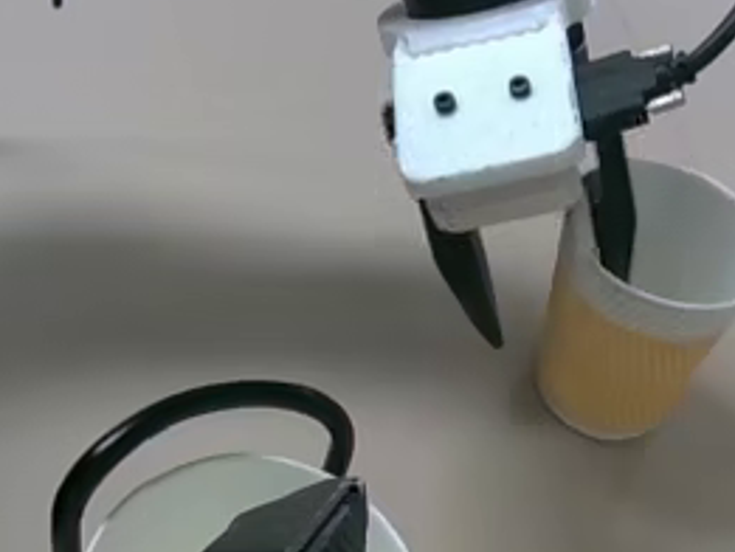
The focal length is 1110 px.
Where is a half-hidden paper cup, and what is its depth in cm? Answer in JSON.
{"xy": [626, 347], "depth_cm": 36.5}
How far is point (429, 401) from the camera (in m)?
0.406
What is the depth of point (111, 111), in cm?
45.0
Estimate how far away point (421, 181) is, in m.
0.284
